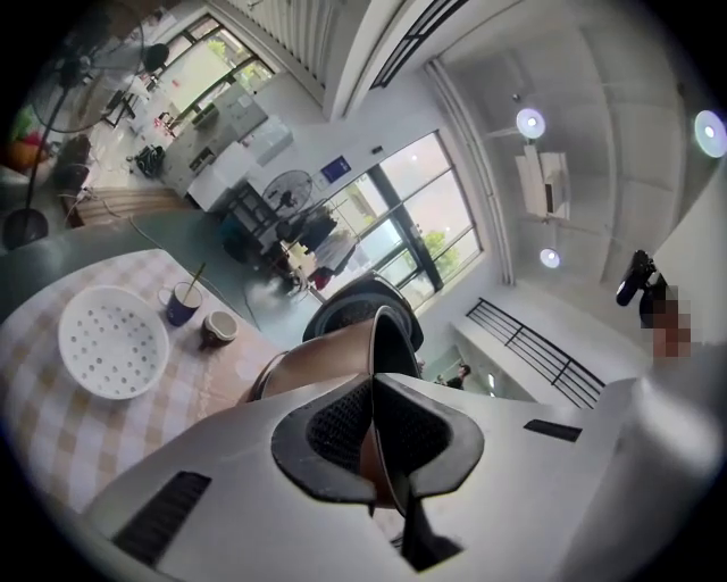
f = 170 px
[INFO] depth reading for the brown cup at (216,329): 1.1 feet
